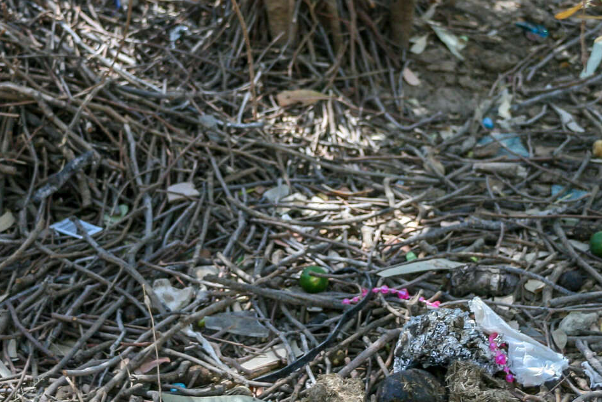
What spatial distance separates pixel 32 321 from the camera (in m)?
2.73

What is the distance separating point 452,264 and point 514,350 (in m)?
0.40

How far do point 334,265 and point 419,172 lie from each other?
1.81ft

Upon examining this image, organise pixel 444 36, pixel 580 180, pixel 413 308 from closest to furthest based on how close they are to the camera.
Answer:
pixel 413 308 → pixel 580 180 → pixel 444 36

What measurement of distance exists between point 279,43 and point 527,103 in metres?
0.98

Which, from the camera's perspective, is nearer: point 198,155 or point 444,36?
point 198,155

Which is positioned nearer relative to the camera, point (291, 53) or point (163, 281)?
point (163, 281)

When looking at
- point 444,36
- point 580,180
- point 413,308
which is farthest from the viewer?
point 444,36

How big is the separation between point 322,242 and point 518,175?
76 cm

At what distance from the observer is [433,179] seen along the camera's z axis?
10.4 feet

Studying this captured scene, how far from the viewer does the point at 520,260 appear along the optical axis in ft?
9.31

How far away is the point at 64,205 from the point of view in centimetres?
307

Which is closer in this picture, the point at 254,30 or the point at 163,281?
the point at 163,281

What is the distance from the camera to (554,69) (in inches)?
143

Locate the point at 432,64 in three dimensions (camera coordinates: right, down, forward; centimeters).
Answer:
(53, -55, 366)

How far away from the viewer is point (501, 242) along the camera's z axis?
288cm

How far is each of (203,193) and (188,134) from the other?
0.25 m

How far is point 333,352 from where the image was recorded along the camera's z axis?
8.49 ft

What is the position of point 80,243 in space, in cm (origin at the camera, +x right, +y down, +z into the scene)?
(-68, 13, 293)

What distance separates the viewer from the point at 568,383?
245cm

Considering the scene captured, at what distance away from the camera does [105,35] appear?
3432 millimetres

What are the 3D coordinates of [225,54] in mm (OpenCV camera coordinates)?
(-284, -555, 3484)

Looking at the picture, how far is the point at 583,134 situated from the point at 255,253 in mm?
1326
